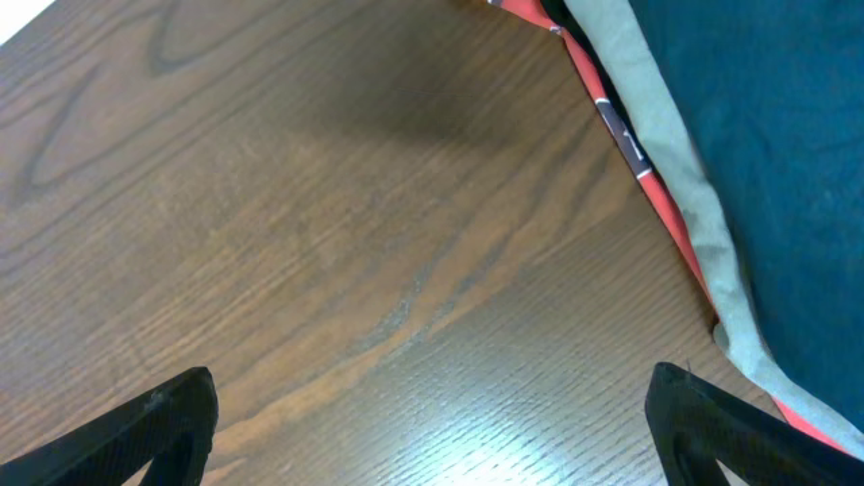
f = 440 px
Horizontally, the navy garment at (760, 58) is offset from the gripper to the right.
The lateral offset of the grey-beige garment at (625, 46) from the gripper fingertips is 92 millimetres to the right.
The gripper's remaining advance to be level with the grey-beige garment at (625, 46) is 154 millimetres.
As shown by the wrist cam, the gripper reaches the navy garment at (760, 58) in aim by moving up.
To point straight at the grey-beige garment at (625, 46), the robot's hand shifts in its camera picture up.
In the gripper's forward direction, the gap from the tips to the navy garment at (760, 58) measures 135 millimetres.
